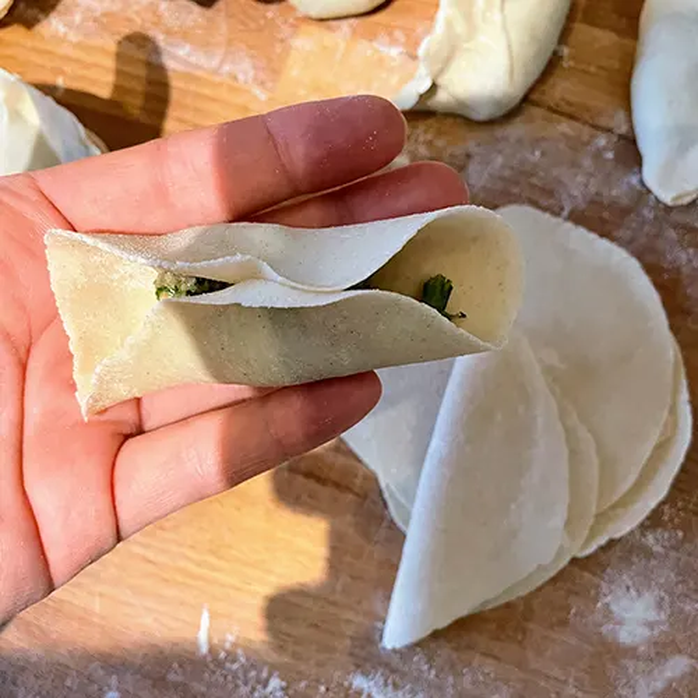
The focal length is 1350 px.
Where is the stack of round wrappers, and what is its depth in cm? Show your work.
Location: (529, 433)
Opposite edges: (387, 642), (642, 270)
Apparent size = √((642 − 387)² + (642 − 270)²) = 451 px
Physical size ≈ 10.3 cm
Distance = focal length × physical size / apparent size = 1350 × 10.3 / 451 = 30.8 cm
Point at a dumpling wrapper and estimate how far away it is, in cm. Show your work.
Location: (281, 299)
Opposite edges: (63, 320), (520, 278)
Apparent size = √((520 − 63)² + (320 − 278)²) = 459 px
Physical size ≈ 8.8 cm
Distance = focal length × physical size / apparent size = 1350 × 8.8 / 459 = 25.9 cm
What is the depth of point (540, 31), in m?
0.323
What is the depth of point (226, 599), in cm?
31.0
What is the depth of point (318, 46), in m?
0.337
